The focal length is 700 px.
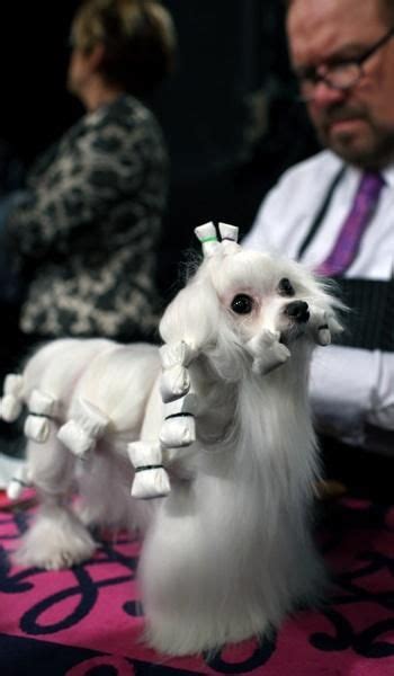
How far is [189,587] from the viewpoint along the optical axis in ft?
2.38

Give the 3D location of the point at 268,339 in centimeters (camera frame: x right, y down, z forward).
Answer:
(6, 0, 62)

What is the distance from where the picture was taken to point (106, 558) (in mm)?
937

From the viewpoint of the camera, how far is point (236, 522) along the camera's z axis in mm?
701

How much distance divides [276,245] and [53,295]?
0.49 meters

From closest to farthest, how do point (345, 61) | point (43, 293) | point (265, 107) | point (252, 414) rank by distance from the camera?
1. point (252, 414)
2. point (345, 61)
3. point (43, 293)
4. point (265, 107)

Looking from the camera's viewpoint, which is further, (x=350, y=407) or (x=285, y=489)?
(x=350, y=407)

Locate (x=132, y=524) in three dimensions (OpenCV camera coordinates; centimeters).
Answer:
(-9, 26, 98)

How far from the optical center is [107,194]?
1412mm

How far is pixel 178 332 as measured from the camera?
651mm

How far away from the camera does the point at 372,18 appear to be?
1.15 m

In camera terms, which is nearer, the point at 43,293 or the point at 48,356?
the point at 48,356

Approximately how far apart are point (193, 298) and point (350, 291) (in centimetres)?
49

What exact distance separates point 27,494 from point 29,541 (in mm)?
207

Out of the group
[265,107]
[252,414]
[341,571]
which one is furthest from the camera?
[265,107]

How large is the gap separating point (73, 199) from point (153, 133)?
22 centimetres

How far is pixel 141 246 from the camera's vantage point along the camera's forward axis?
1.50 metres

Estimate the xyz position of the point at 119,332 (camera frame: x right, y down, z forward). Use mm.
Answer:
(-158, -10, 1429)

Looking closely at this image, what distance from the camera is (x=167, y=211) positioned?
198 centimetres

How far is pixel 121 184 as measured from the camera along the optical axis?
4.63 ft

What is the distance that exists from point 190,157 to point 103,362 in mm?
1407

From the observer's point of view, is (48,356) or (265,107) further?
(265,107)

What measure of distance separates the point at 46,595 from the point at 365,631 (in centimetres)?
37
